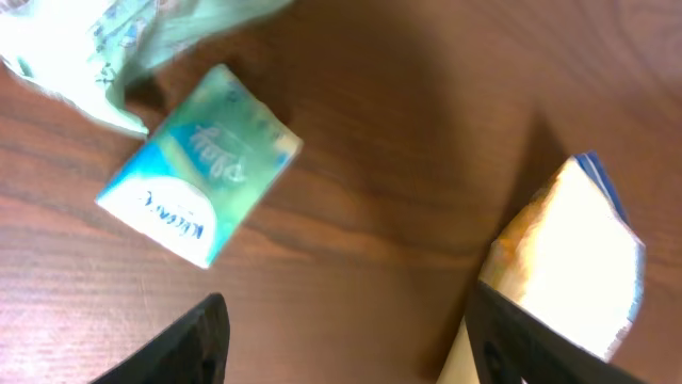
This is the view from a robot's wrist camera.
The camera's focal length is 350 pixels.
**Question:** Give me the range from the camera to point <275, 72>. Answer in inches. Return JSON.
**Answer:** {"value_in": 6.9}

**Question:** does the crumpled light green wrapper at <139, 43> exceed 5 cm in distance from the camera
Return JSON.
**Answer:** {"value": true}

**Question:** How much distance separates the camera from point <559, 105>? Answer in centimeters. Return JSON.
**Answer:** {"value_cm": 30.6}

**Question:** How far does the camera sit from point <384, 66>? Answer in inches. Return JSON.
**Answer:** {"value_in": 8.2}

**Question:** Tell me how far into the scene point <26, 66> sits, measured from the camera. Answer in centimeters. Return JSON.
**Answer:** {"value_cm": 11.1}

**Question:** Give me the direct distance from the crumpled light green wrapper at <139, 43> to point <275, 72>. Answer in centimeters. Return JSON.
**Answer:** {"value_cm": 6.9}

